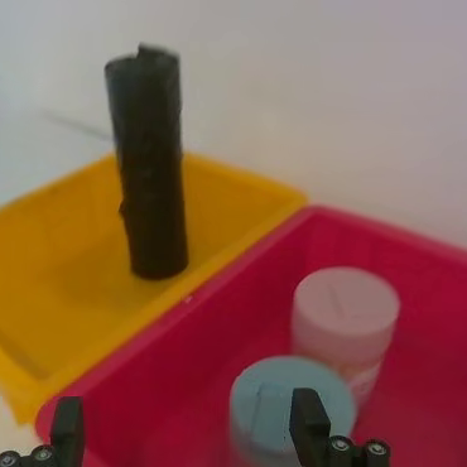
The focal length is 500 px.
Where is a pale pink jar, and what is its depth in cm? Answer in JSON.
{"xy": [343, 314], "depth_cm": 24.1}
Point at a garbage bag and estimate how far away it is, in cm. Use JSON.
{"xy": [149, 169], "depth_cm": 33.9}
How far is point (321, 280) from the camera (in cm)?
26.1
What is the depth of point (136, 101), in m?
0.308
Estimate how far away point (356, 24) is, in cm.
36.7
